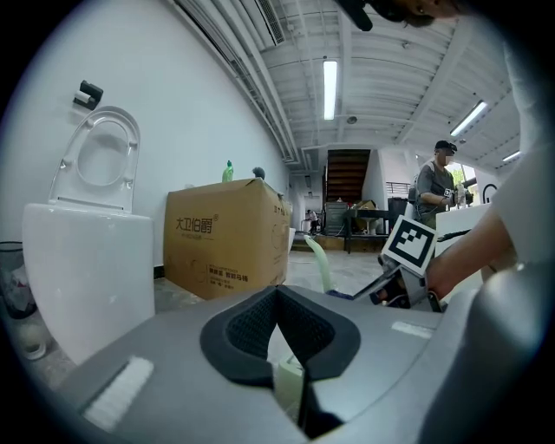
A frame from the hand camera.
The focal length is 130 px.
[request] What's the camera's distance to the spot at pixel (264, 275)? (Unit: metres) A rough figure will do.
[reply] 0.60 m.
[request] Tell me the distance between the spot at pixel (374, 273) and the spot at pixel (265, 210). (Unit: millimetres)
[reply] 1296 mm.
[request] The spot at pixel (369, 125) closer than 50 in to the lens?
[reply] No.
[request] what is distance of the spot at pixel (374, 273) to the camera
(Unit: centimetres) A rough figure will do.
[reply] 112 cm.
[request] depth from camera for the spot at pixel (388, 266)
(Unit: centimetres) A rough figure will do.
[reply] 16 cm.
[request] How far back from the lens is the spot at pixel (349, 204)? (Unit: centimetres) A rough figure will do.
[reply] 300 cm.
